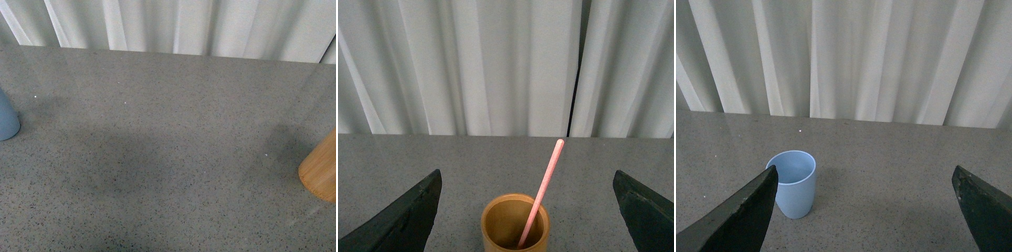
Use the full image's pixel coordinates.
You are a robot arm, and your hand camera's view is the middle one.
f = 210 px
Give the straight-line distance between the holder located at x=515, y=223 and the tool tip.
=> 23.2 centimeters
